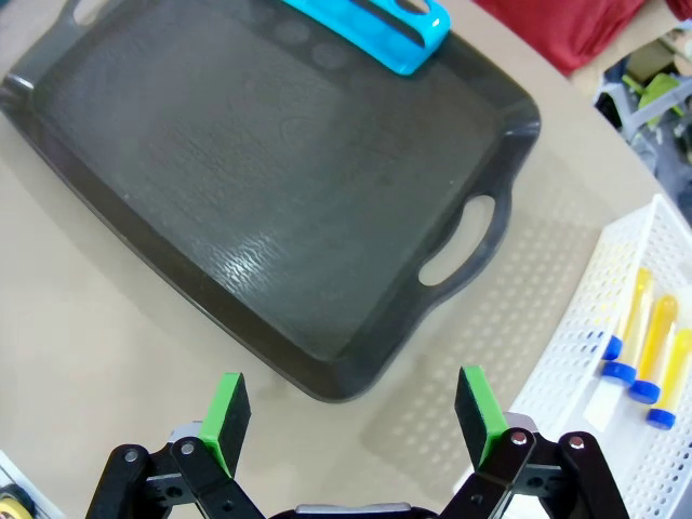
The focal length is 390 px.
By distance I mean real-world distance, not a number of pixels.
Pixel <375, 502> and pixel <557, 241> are 252 millimetres apart.
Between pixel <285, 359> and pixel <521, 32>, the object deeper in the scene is pixel <521, 32>.
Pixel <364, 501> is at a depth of 246 millimetres.
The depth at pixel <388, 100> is 285 millimetres.
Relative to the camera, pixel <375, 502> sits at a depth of 247 millimetres.
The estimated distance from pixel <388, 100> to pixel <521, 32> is 262 millimetres.
